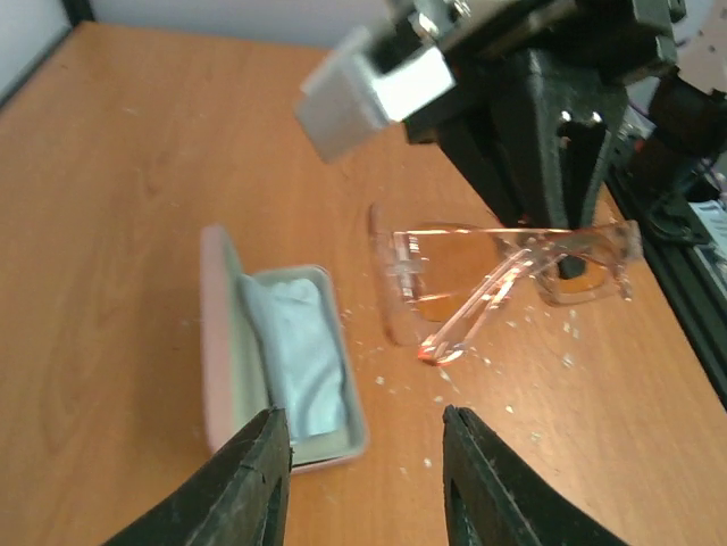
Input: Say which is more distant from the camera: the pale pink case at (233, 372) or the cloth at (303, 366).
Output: the cloth
